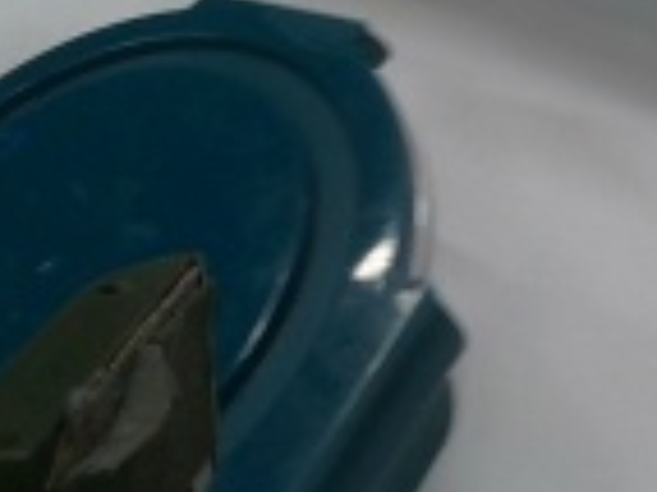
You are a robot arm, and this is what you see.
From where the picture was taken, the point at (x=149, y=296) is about 9.5 cm away.
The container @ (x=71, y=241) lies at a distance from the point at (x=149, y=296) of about 12.1 cm.
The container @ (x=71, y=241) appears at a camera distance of 21.1 cm.
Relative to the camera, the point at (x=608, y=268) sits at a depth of 23.3 cm.
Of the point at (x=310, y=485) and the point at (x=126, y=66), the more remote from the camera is the point at (x=126, y=66).
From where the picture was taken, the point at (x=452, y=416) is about 22.8 cm away.
